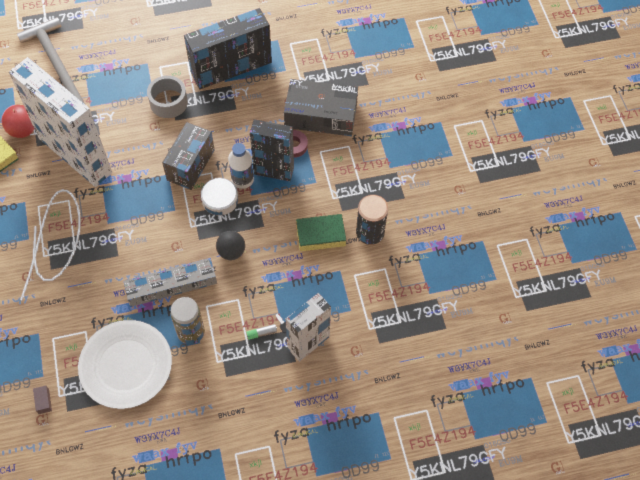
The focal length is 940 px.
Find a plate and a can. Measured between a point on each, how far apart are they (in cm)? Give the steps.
Plate: at (124, 364), depth: about 200.6 cm
Can: at (371, 219), depth: about 204.2 cm
Offset in the image plane: about 61.6 cm
Depth offset = 204.2 - 200.6 = 3.6 cm
Distance = sqrt(offset in the image plane^2 + depth offset^2) = sqrt(61.6^2 + 3.6^2) = 61.7 cm
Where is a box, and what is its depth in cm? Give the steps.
Location: (170, 282)
Edges: (126, 293), (213, 271)
Size in pixels = sqrt((213 - 126)^2 + (293 - 271)^2) = 90 px
Physical size: about 19.5 cm
Depth = focal length * physical size / size in pixels = 940 * 19.5 / 90 = 203.7 cm
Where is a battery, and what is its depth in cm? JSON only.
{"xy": [261, 331], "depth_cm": 202.9}
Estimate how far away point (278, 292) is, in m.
2.091
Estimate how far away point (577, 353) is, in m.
2.032
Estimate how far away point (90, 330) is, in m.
2.045
